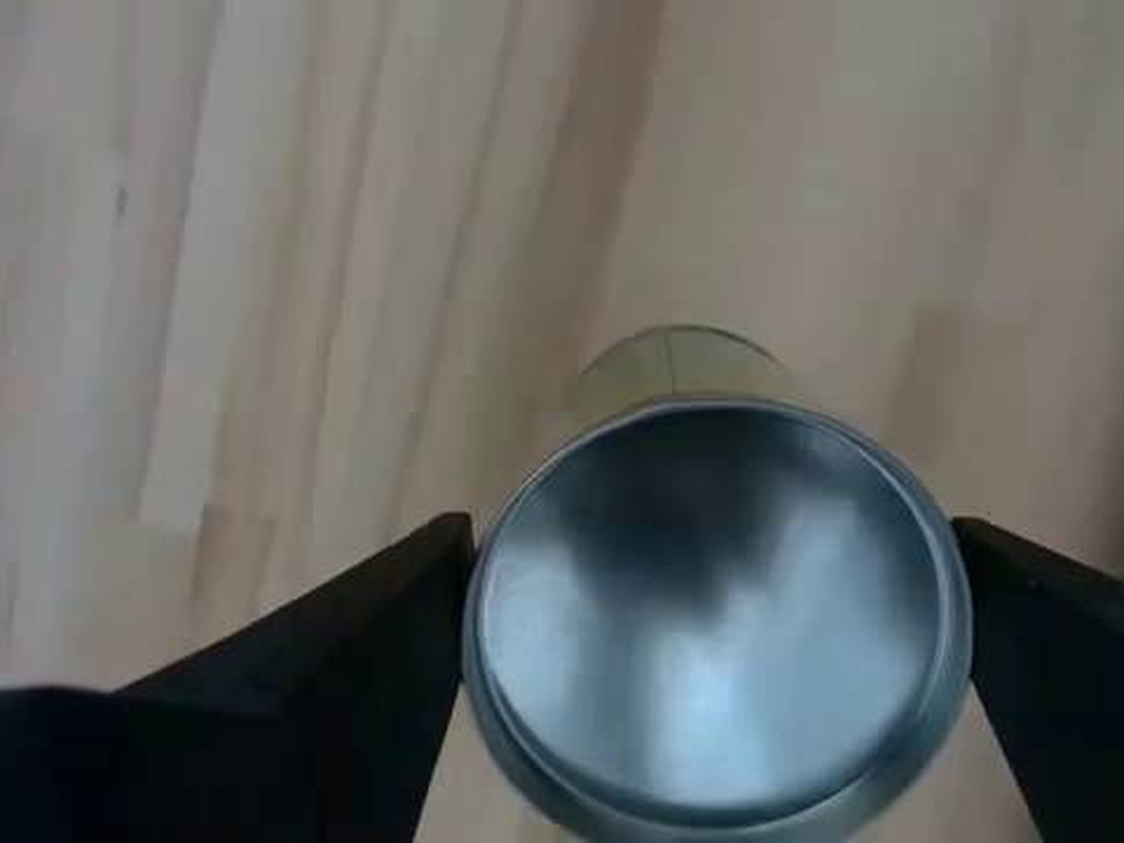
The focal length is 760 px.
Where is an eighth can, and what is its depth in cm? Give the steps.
Pixel: (713, 614)
Edge pixels: (510, 499), (937, 748)
Apparent size = sqrt((937 - 510)^2 + (748 - 499)^2) = 494 px
Real size: about 6.7 cm
Depth = focal length * real size / apparent size = 760 * 6.7 / 494 = 10.3 cm
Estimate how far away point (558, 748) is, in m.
0.10
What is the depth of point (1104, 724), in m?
0.07
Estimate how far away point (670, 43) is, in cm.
24.5
